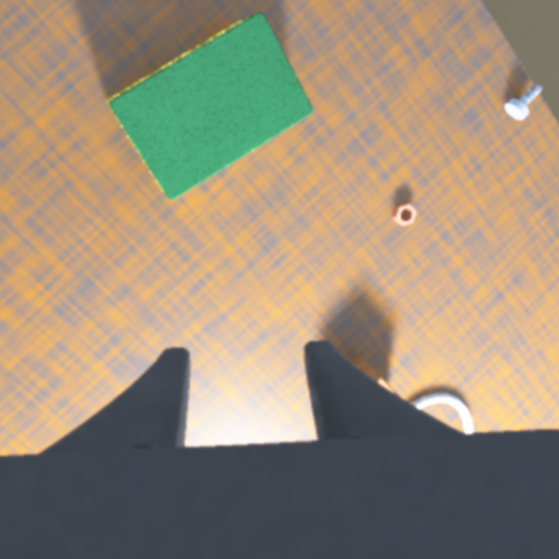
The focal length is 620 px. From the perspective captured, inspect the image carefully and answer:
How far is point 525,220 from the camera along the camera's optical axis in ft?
1.46

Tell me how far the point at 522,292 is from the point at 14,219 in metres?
0.35

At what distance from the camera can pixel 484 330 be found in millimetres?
461

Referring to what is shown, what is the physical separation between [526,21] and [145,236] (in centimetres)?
79.8

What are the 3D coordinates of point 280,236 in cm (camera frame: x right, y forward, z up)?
(0.0, 39.3, 2.8)

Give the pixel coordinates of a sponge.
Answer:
(212, 105)

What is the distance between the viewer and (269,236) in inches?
15.38

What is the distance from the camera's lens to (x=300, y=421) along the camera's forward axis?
43.8 cm

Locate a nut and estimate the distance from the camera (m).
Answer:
[409,215], 0.412 m

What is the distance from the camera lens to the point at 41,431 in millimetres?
385

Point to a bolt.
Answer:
(520, 105)

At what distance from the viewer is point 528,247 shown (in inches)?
17.76

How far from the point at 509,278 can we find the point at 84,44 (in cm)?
32.8

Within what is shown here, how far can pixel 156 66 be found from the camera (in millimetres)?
340

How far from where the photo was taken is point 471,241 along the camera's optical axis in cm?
43.6

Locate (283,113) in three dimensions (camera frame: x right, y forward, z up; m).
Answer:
(0.002, 0.330, 0.091)
